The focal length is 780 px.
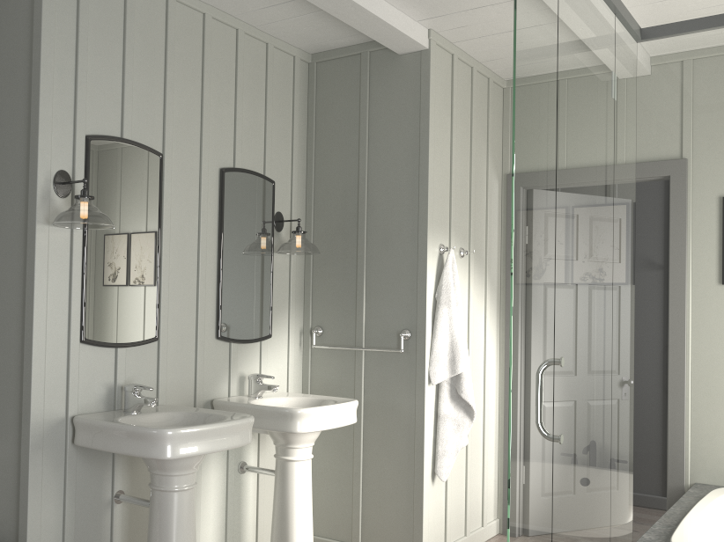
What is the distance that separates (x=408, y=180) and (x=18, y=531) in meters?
2.45

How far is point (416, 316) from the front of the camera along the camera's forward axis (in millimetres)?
4004

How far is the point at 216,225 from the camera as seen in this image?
12.3ft

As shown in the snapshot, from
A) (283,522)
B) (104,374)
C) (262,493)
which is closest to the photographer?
(104,374)

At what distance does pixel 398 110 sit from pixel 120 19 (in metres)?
1.51

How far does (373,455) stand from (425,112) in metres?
1.80

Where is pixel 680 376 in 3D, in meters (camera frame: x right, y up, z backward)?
(0.64, -0.21, -1.61)

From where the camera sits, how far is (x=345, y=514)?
4.16m

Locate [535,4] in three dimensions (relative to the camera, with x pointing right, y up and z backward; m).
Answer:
(0.39, 0.60, -1.81)

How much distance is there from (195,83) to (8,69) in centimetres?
88

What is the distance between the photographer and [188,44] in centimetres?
360

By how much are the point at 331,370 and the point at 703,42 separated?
2.93 m

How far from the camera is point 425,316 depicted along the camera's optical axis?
397 cm

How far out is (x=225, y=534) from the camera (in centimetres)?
376

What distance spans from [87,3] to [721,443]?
9.01ft

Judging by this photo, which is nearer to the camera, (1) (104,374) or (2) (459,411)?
(1) (104,374)

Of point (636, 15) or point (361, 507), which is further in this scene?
point (361, 507)

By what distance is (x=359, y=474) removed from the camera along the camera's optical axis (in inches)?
162

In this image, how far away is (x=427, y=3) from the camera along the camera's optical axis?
3704mm

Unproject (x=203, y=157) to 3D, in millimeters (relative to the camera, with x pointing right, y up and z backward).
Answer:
(-751, 539, -3651)

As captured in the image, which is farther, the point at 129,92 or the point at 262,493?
the point at 262,493

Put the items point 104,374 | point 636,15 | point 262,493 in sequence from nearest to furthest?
1. point 636,15
2. point 104,374
3. point 262,493

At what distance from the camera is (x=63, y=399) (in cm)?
296
